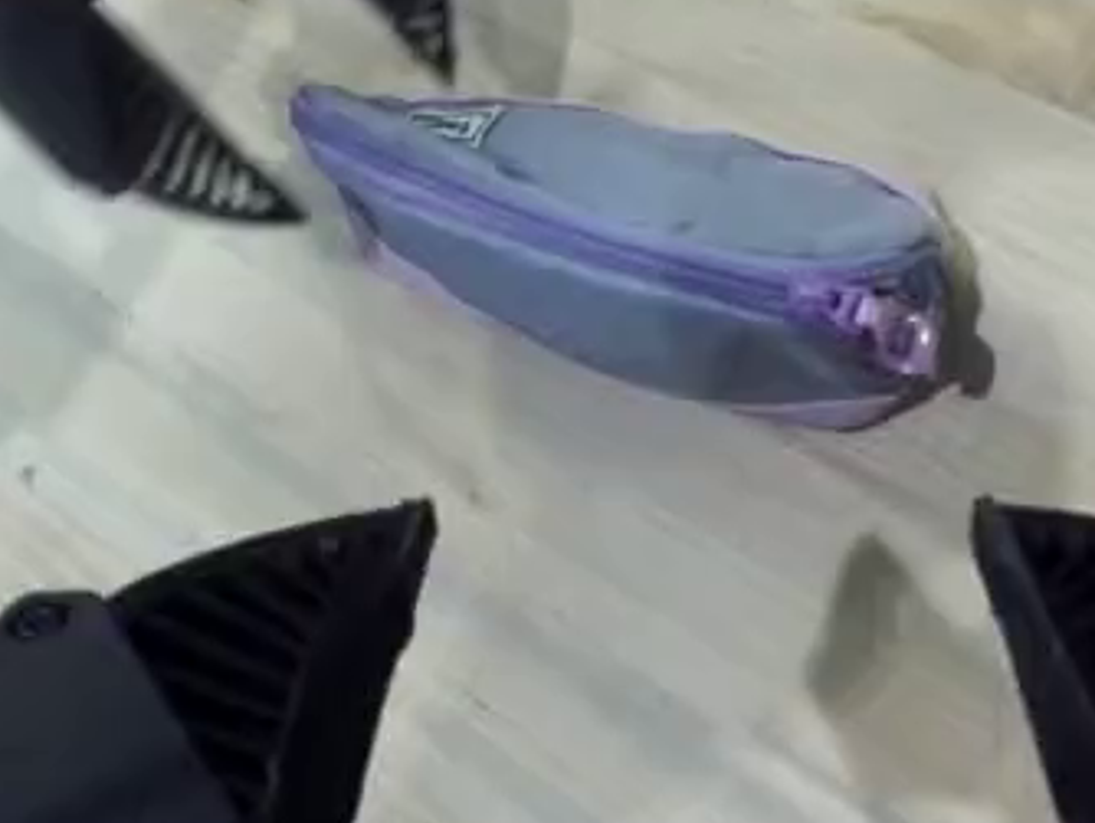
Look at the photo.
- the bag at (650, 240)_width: 7.8 cm
